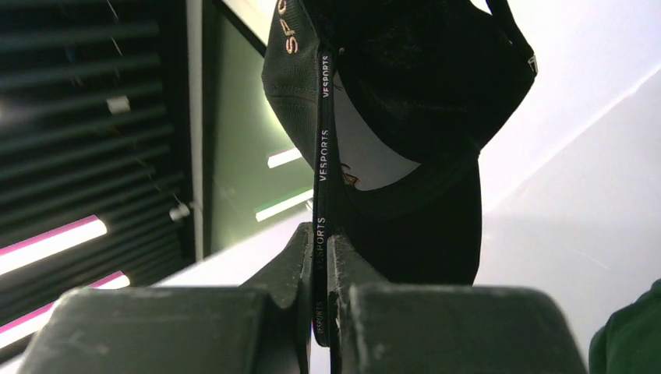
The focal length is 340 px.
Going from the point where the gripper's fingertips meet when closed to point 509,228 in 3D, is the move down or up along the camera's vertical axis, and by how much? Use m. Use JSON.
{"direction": "down", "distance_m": 0.048}

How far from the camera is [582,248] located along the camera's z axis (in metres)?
0.509

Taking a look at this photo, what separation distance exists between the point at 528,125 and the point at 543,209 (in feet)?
0.449

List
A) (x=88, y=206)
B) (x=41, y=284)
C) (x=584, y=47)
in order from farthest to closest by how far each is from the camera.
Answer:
(x=41, y=284) → (x=88, y=206) → (x=584, y=47)

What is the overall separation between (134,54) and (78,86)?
280mm

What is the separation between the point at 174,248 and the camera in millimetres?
2902

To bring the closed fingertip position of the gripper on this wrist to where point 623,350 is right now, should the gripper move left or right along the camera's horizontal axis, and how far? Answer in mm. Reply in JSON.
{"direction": "right", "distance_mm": 147}

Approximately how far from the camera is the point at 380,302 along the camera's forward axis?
3.3 cm

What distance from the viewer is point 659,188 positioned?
1.360ft

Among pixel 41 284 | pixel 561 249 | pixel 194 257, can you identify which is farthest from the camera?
pixel 194 257

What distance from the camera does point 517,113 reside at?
508 millimetres

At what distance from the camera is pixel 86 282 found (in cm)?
246.1

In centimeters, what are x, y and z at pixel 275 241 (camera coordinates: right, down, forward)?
(-13.2, 13.2, 88.1)

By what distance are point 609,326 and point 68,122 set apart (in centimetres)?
196.7

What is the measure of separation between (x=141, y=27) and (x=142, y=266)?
200.5 centimetres

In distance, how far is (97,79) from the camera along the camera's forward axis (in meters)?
1.505

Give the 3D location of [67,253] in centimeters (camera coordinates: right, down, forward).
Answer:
(-168.5, 40.6, 217.0)

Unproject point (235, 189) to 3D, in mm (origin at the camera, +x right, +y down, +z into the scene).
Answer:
(-579, -10, 2140)

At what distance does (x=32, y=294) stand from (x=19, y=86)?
158.3 centimetres

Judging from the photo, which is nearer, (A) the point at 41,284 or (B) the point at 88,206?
(B) the point at 88,206

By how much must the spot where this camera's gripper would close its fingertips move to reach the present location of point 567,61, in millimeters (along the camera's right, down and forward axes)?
(319, -189, 287)

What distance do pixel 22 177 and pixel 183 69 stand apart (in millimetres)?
951

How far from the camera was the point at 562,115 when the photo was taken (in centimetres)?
46.5

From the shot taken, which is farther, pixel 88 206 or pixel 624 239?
pixel 88 206

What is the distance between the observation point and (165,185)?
230.7 cm

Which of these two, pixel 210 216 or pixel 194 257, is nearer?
pixel 210 216

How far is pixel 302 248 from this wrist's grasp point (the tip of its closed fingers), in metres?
0.039
